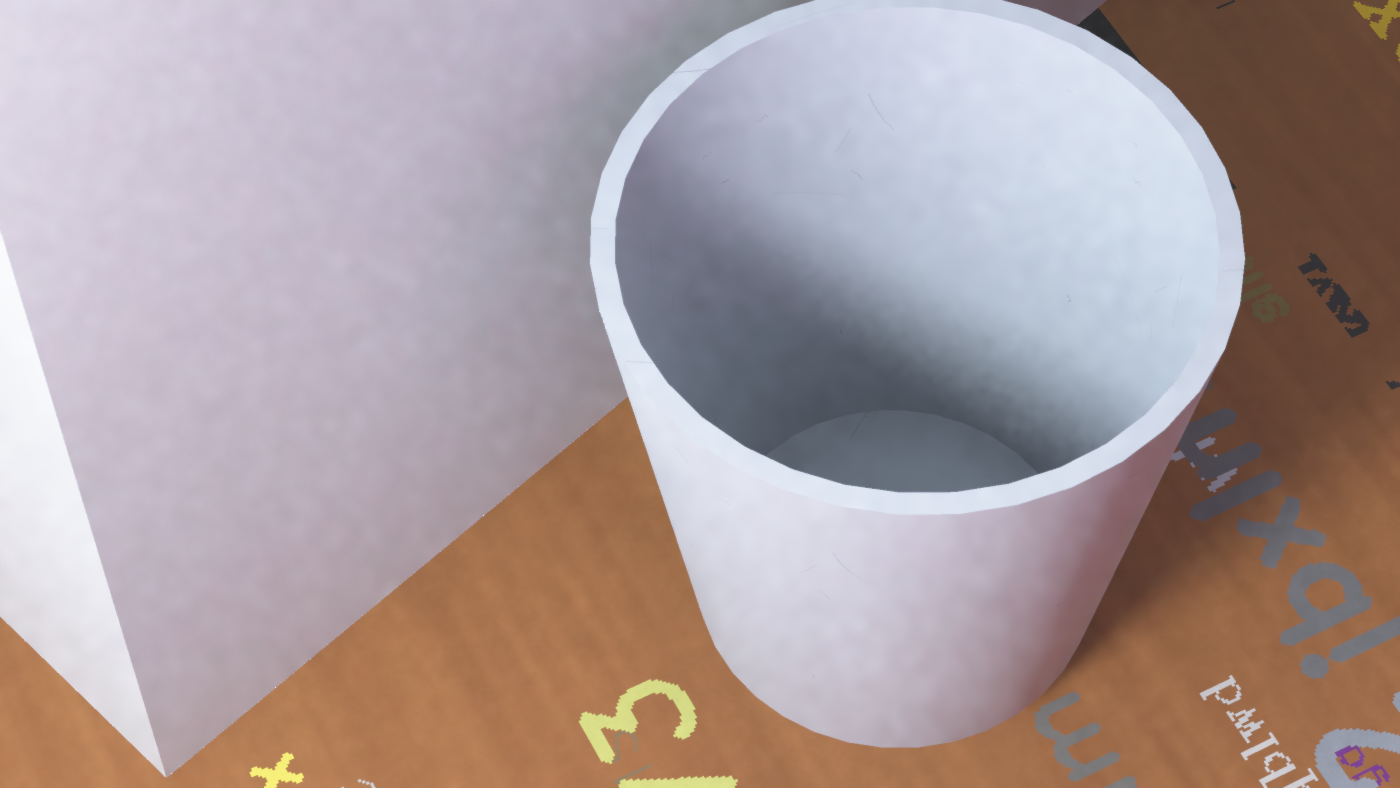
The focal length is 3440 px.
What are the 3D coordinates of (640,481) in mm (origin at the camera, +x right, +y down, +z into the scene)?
(-9, 13, 492)

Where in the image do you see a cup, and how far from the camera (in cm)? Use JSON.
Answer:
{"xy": [911, 343], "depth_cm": 48.3}

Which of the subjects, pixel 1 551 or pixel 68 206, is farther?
pixel 1 551

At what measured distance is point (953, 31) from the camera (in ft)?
1.444

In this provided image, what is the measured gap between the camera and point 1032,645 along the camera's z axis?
0.445 meters

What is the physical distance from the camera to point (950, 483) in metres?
0.486

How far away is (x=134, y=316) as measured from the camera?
1.287 ft

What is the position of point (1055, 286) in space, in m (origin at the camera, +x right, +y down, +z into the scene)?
(0.048, -0.014, 0.463)

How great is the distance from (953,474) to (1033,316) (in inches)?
1.17

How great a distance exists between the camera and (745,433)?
48.2 cm

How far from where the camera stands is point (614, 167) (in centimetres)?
42.4

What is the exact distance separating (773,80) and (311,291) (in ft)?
0.222

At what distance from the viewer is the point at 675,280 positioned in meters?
0.447

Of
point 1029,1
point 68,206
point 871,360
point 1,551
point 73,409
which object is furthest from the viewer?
point 1029,1

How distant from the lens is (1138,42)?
536 mm

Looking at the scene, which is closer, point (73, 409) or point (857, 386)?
point (73, 409)

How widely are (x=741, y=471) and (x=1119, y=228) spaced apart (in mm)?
74

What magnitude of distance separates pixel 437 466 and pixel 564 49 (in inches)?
2.77
